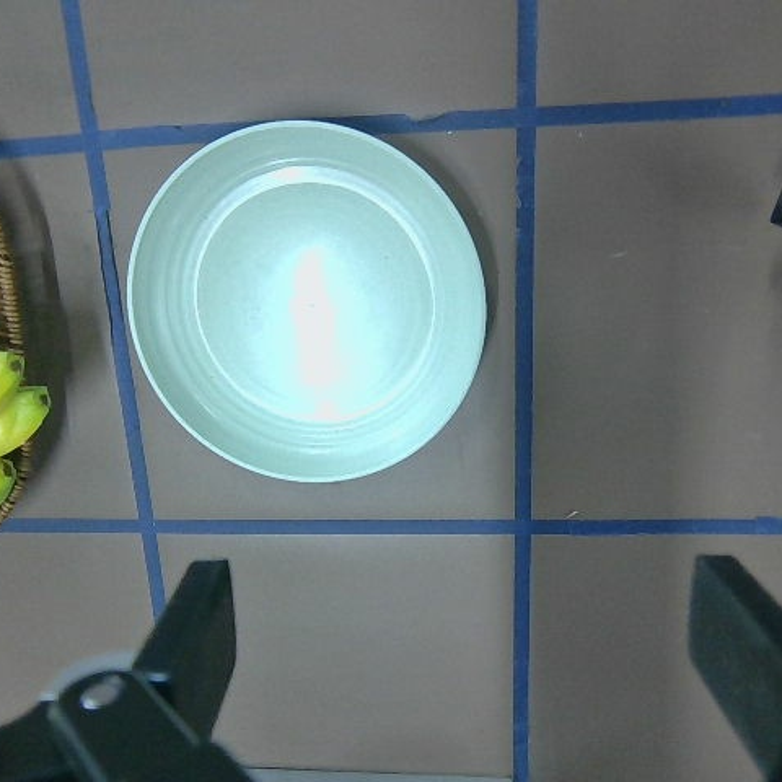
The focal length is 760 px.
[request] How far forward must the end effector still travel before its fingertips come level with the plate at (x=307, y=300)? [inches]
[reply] I'd say 11.1in.
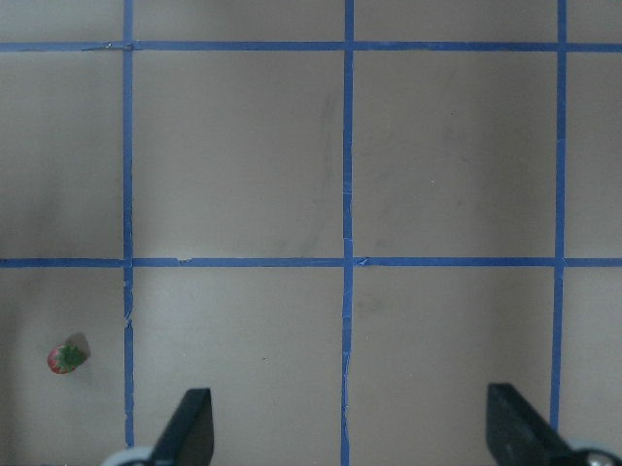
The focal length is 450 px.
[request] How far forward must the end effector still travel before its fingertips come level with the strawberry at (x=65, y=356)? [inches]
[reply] I'd say 12.0in.
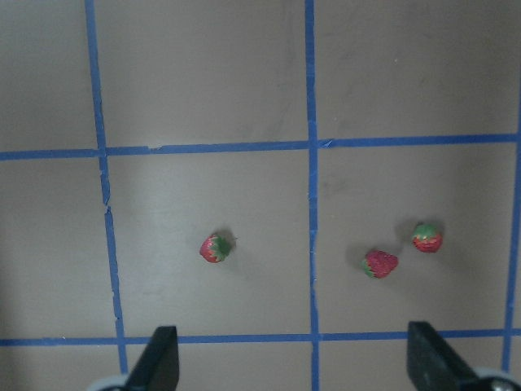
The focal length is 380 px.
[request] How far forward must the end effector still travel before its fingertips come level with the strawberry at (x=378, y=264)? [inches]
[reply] I'd say 10.3in.
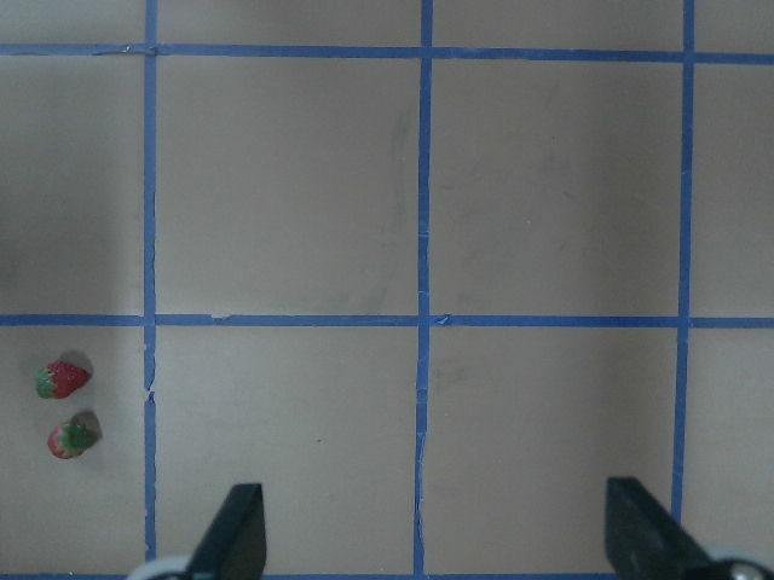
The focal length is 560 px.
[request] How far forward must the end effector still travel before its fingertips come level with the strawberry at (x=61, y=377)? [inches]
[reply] I'd say 12.2in.
